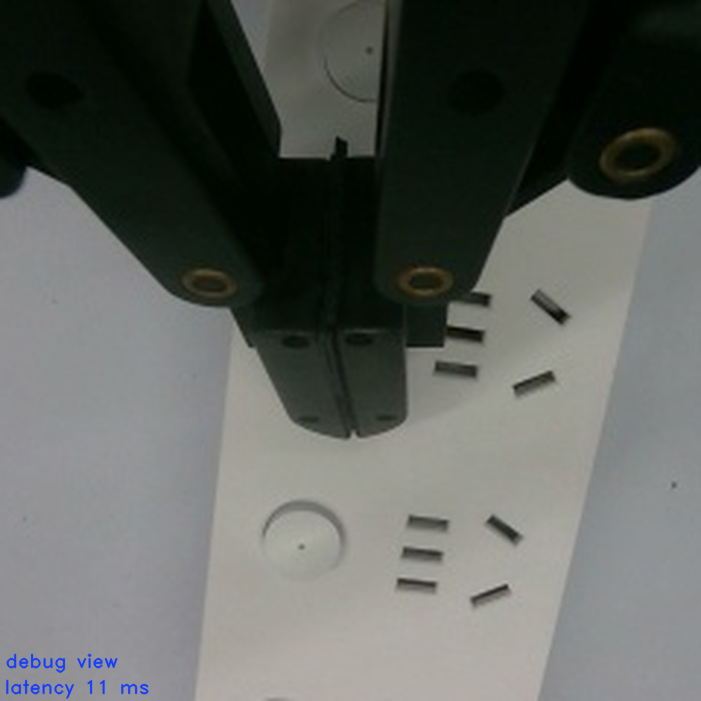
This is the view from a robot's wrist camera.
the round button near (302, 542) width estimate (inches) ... 0.6
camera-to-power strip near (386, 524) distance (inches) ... 4.5
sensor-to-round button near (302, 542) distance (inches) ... 4.5
